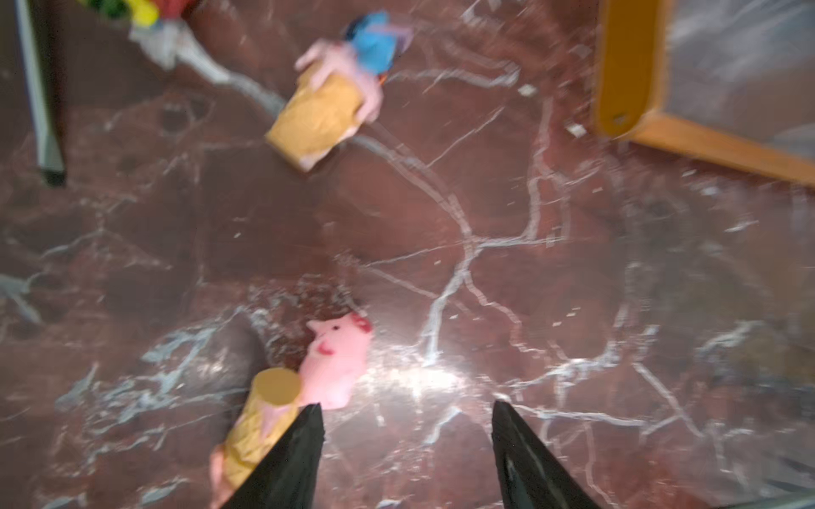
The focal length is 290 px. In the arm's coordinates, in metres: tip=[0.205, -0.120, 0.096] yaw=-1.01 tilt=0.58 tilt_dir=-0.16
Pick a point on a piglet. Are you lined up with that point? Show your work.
Piglet: at (332, 368)
Going straight down, the gripper lands at: (365, 356)
Gap right in the image ≈ -0.017 m
Gap up in the image ≈ -0.002 m
Image right, in the arm's axes = (cos(yaw), sin(yaw)) = (cos(-1.01), sin(-1.01)) = (0.532, -0.847)
Image up, in the arm's axes = (-sin(yaw), cos(yaw)) = (0.847, 0.532)
Move = gap right * image right + gap up * image up = -0.017 * (0.532, -0.847) + (-0.002) * (0.847, 0.532) = (-0.011, 0.013) m
New position = tip + move = (0.205, -0.120) + (-0.011, 0.013) = (0.194, -0.107) m
Distance to move = sqrt((-0.011)^2 + 0.013^2) = 0.017 m
Lined up (within 0.02 m)? 0.017 < 0.02, so yes
